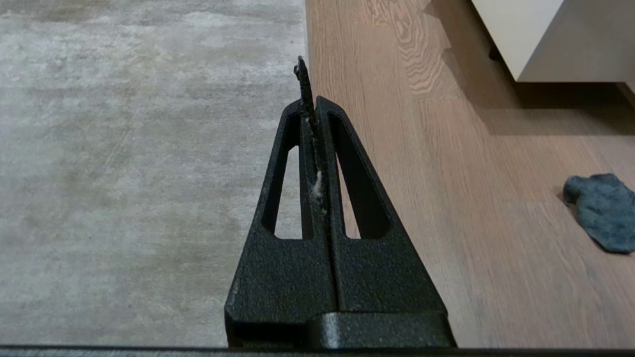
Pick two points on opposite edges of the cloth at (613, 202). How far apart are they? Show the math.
True size ~ 11.9 cm
Endpoints: (586, 230), (628, 187)
Size in pixels = sqrt((628 - 586)**2 + (230 - 187)**2) = 60 px
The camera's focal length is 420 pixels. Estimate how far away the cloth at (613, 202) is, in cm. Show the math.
Distance from the camera = focal length * true size / size in pixels = 420 * 11.9 / 60 = 83.3 cm
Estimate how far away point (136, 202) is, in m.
0.866
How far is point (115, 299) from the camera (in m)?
0.740
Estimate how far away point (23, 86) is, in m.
1.082
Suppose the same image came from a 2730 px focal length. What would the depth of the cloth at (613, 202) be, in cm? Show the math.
Distance from the camera = focal length * true size / size in pixels = 2730 * 11.9 / 60 = 541.5 cm
